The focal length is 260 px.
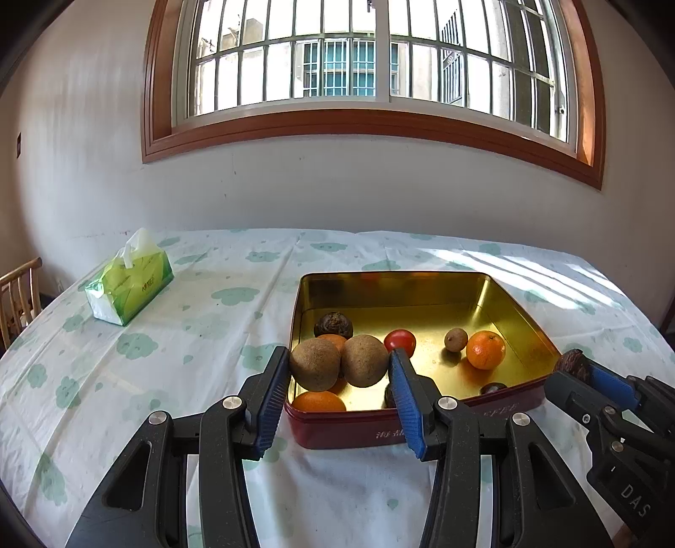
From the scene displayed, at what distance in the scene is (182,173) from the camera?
63.4 centimetres

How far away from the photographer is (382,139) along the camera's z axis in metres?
0.558

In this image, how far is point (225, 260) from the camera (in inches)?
16.99

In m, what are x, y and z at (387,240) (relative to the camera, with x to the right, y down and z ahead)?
(0.094, -0.090, 0.505)

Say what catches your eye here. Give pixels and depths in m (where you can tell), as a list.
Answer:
- wooden chair (17,291)
- small brown fruit (456,339): 0.236 m
- green tissue pack (129,278): 0.276 m
- red tomato (400,340): 0.230 m

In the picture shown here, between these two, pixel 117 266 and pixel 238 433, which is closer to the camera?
pixel 238 433

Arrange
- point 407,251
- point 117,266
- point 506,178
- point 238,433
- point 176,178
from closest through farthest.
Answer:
point 238,433 < point 117,266 < point 407,251 < point 506,178 < point 176,178

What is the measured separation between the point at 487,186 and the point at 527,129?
30.0cm

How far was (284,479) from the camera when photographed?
137 millimetres

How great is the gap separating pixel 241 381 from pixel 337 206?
0.536m

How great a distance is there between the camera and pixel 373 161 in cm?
58.7

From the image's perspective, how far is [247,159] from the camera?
609 mm

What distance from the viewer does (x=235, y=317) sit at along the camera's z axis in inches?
11.58

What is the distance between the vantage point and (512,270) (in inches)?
16.23

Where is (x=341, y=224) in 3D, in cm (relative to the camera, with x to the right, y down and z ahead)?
(0.6, -16.2, 67.5)

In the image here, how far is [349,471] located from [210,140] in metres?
0.777

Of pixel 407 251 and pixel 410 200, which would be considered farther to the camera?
pixel 410 200

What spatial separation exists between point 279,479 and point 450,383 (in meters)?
0.168
